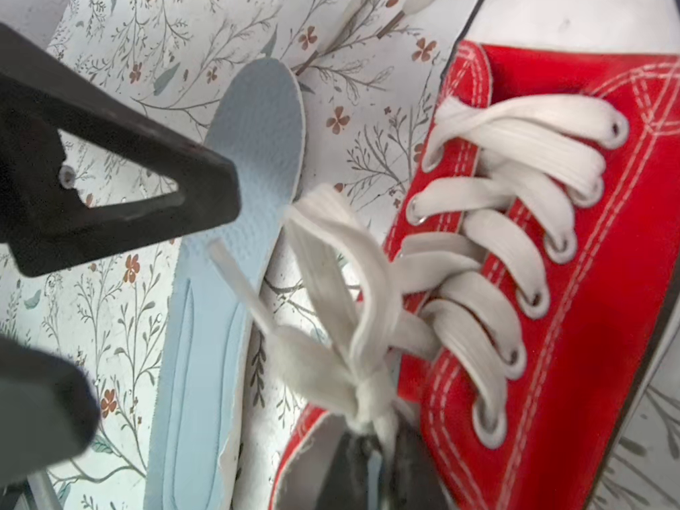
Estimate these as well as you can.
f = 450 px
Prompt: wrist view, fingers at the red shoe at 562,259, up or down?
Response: up

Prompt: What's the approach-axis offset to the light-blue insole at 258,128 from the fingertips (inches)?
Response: 7.2

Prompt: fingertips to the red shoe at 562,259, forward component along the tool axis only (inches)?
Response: 1.3

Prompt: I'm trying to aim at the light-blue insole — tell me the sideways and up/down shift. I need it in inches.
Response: left: 2.8 / up: 0.4

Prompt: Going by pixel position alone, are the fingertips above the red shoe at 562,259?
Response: no

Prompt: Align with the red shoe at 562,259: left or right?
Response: right

